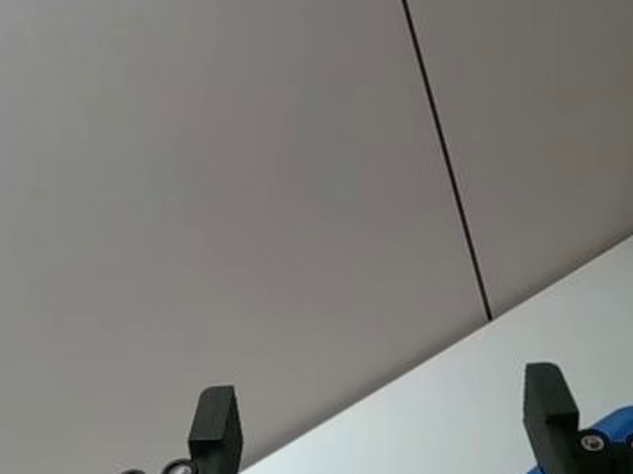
I want to know how far the point at (206, 360) is from the point at (253, 403). Give it in centimetres. Answer in JSON.
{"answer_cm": 5.3}
I want to know how far the point at (319, 455) is from the point at (408, 317). Give it in centimetres. Answer in JSON.
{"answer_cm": 13.1}
I want to know how far the point at (18, 126) is from the point at (344, 117). Give it in centimetres. Answer in JSON.
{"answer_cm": 21.9}
Is the point at (18, 126) further back in the scene than the point at (408, 317)? Answer in JSON.
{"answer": false}
